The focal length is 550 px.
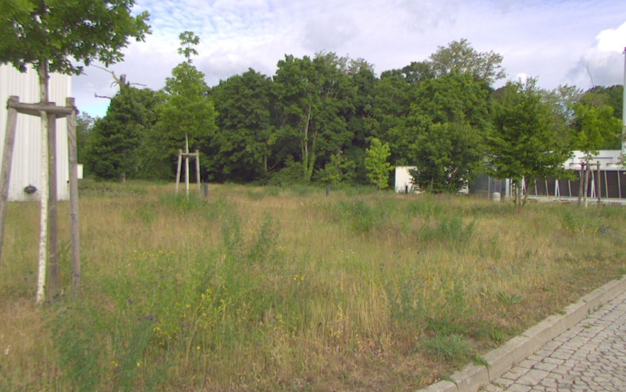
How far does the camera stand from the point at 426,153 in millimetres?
37035

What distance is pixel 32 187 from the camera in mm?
22420

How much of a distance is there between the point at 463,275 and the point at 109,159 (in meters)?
57.8

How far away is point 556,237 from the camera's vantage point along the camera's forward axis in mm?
12480

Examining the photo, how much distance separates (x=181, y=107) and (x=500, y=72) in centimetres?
6373

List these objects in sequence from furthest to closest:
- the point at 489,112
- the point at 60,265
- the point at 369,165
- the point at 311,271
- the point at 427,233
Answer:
the point at 369,165
the point at 489,112
the point at 427,233
the point at 311,271
the point at 60,265

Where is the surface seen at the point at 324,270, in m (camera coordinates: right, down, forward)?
(0.16, 0.99, 7.61)

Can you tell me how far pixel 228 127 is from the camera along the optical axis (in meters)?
78.1

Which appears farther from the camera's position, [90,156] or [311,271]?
[90,156]

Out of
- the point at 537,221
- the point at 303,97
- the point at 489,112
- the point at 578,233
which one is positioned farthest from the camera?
the point at 303,97

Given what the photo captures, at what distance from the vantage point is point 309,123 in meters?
75.7

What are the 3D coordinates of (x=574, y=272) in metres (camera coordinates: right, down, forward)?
(3.84, 1.08, 8.15)

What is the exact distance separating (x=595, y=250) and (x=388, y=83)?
53719mm

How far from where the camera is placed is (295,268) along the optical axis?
692 centimetres

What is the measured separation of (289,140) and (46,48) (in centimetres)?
7420

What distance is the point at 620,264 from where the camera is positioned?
377 inches

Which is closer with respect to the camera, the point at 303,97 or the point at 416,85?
the point at 416,85

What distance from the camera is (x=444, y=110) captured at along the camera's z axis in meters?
55.7

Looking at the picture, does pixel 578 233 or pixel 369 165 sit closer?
pixel 578 233

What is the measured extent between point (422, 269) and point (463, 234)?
3385mm

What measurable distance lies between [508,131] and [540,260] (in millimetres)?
10445

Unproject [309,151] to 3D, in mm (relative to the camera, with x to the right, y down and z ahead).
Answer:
(-439, -5798, 73538)

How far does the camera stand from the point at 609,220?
15.4 meters
